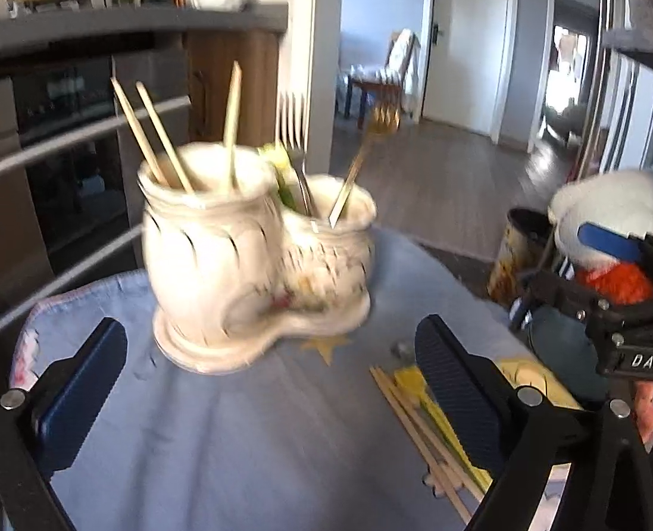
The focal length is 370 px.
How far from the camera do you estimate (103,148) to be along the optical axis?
19.71 inches

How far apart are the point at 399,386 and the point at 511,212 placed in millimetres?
1067

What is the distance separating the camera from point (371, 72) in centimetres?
303.6

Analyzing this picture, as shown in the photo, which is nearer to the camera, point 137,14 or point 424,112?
point 137,14

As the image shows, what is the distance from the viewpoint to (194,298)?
0.210 metres

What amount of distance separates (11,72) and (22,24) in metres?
0.086

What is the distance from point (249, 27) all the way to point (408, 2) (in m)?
2.963

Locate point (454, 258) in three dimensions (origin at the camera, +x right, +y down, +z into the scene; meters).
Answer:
(0.521, -0.020, 1.429)

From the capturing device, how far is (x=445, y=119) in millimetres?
3472

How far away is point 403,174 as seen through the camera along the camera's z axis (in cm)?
214.0

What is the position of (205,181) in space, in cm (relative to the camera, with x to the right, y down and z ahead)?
(-8.3, -5.7, 23.7)

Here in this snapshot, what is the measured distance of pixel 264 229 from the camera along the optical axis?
8.47 inches

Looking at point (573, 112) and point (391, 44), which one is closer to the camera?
point (391, 44)

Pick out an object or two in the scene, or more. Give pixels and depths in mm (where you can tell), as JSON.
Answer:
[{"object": "gold fork", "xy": [383, 119]}, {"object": "blue cloth", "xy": [249, 457], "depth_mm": 215}, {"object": "cream twin-pot ceramic holder", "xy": [255, 266], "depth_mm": 216}, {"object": "oven", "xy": [34, 165]}]

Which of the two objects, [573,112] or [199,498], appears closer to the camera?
[199,498]

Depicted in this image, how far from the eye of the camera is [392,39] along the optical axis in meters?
2.838

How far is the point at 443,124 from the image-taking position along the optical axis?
3.524m

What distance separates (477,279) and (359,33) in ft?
9.521
